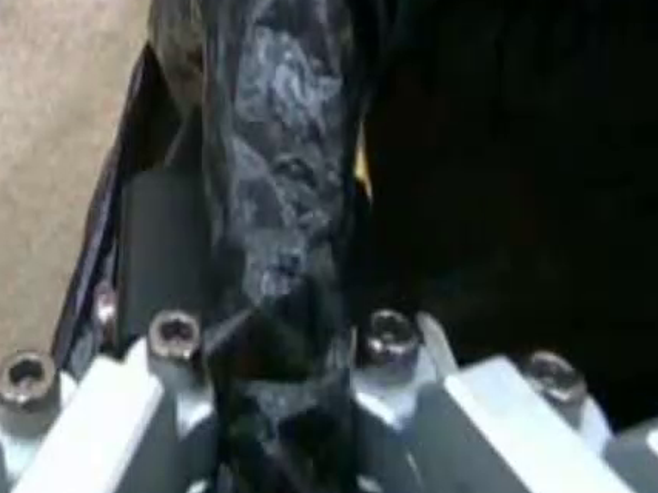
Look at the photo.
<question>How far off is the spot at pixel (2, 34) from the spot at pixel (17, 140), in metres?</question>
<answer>Straight line: 0.088 metres.</answer>
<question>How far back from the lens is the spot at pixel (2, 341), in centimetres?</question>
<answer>Depth: 45.1 centimetres.</answer>
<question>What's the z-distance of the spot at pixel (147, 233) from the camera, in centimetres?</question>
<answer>11.6 centimetres, roughly.</answer>
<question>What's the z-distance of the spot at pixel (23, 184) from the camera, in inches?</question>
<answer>I'd say 20.0 inches.</answer>
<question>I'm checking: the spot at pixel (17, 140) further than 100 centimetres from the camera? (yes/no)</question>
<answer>No</answer>
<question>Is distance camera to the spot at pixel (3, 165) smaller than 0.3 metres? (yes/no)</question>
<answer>No</answer>
